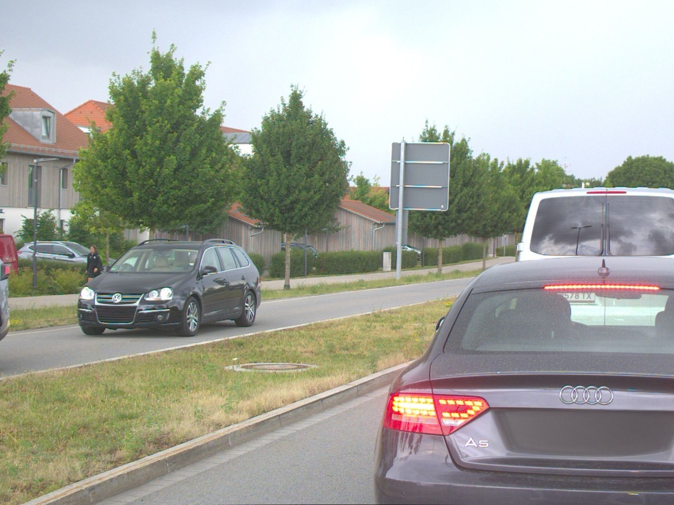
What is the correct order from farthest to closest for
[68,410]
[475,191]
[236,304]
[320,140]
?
[475,191] > [320,140] > [236,304] > [68,410]

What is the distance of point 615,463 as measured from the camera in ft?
17.1

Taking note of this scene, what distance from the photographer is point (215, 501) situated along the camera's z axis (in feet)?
27.3

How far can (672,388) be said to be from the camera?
16.6 ft

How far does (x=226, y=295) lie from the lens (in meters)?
22.6

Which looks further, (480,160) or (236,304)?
(480,160)

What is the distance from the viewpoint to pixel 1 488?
8.24m

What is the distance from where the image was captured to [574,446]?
5103 millimetres

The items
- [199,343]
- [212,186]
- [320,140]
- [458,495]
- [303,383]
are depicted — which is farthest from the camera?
[320,140]

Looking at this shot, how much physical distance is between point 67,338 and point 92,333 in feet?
4.15

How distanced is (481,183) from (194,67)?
1388 inches

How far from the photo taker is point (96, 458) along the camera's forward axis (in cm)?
908

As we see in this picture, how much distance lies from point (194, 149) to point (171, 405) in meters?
26.3

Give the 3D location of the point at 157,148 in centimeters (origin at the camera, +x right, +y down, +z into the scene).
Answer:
(-468, -269, 3763)

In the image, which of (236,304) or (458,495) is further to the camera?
(236,304)

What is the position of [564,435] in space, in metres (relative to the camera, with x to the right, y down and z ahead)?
(0.80, 0.64, 5.10)

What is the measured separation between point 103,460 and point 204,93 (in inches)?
1198

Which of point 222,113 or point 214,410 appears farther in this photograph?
point 222,113

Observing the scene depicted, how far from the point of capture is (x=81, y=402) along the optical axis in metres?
12.1

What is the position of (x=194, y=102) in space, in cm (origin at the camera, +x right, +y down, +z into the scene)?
(-383, -402, 3880)

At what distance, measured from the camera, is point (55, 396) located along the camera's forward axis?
40.9 ft

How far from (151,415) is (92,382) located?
101 inches

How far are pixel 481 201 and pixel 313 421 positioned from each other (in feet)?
198
